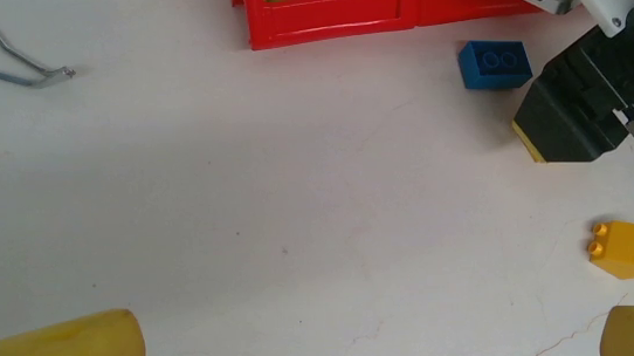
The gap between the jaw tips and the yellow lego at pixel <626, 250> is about 29.2 centimeters.
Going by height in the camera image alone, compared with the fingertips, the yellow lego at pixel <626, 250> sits higher.
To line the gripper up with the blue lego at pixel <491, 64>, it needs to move 9.5 centimeters right.
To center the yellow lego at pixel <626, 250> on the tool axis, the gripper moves 18.1 centimeters right and 12.3 centimeters down.
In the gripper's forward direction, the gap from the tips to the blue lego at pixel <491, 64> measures 28.0 centimeters.
